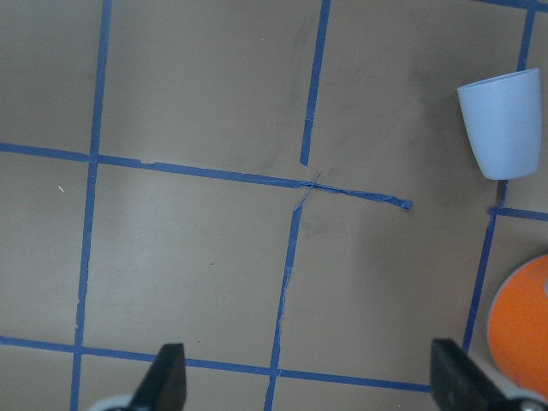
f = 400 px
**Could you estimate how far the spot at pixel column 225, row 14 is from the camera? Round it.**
18 inches

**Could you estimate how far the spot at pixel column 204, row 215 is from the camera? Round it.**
19 inches

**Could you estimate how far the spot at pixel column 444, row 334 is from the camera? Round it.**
20 inches

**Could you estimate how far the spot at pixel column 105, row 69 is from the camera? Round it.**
18 inches

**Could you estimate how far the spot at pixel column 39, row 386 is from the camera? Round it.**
20 inches

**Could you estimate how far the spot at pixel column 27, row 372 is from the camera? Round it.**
20 inches

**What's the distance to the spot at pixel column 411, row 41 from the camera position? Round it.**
18 inches

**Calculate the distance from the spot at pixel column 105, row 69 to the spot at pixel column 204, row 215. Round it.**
8 inches

